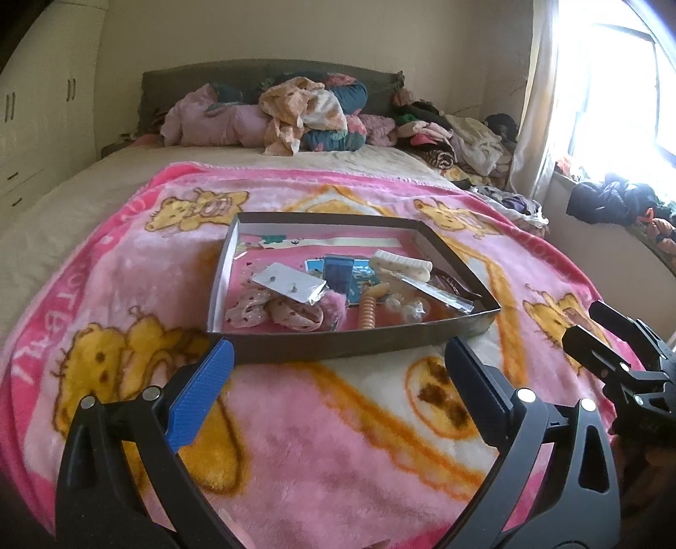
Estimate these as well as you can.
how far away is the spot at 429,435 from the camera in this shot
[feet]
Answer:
0.5
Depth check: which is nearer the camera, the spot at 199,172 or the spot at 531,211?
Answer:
spot at 199,172
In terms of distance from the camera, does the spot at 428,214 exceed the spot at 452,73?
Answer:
no
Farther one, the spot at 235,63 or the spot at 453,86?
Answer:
spot at 453,86
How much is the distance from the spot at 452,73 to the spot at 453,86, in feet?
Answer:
0.5
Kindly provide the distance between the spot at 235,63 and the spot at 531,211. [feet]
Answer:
7.6
